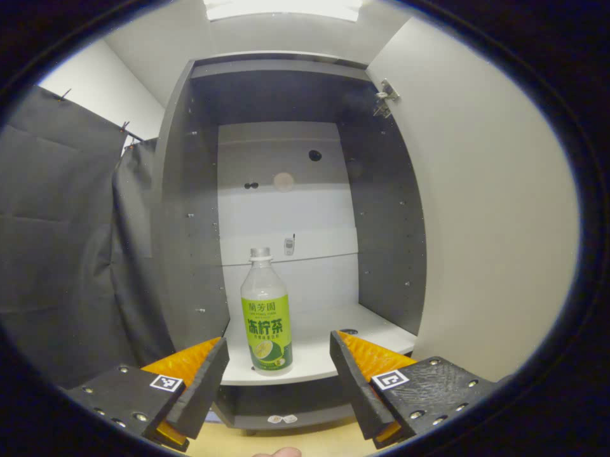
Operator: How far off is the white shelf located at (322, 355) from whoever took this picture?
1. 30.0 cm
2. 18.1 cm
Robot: 1.
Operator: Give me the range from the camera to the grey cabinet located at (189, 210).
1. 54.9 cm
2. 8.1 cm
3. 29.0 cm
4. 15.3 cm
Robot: 3.
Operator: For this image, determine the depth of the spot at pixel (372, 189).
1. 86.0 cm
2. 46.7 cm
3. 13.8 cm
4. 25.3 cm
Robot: 2.
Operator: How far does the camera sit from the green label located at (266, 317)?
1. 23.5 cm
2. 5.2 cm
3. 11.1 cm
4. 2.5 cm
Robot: 1.
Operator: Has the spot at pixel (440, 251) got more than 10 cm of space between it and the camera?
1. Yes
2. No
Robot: 1.
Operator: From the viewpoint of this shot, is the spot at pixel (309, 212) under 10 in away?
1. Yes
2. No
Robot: 2.
